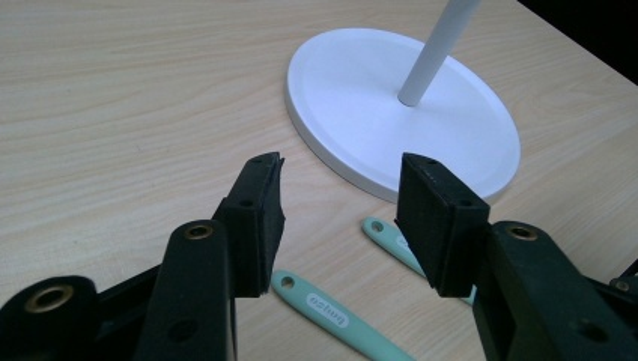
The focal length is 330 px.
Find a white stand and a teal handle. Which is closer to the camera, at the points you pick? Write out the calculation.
White stand: pixel (360, 127), depth ~ 24.7 cm
Teal handle: pixel (309, 300), depth ~ 16.7 cm
Depths: 16.7 < 24.7
Closer to the camera: teal handle
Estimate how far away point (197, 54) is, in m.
0.266
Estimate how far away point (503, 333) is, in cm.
6.8
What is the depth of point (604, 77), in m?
0.439
